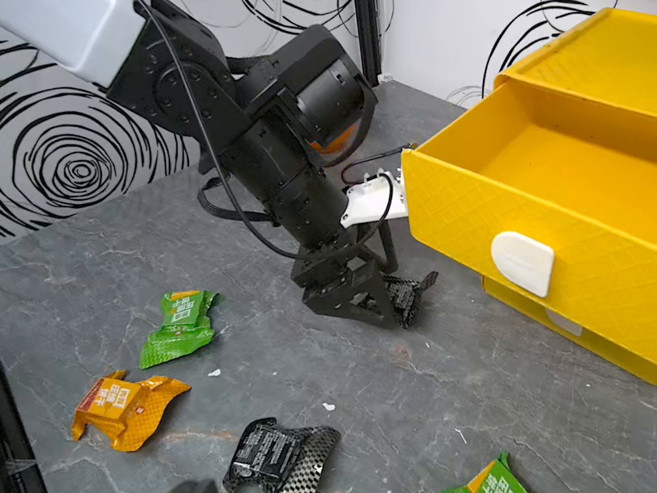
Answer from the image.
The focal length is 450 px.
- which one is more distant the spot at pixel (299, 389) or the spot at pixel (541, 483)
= spot at pixel (299, 389)
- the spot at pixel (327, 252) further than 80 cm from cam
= No.
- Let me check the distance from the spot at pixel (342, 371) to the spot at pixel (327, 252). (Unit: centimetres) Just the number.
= 11.4
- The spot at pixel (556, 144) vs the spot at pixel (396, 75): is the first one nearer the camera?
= Yes.
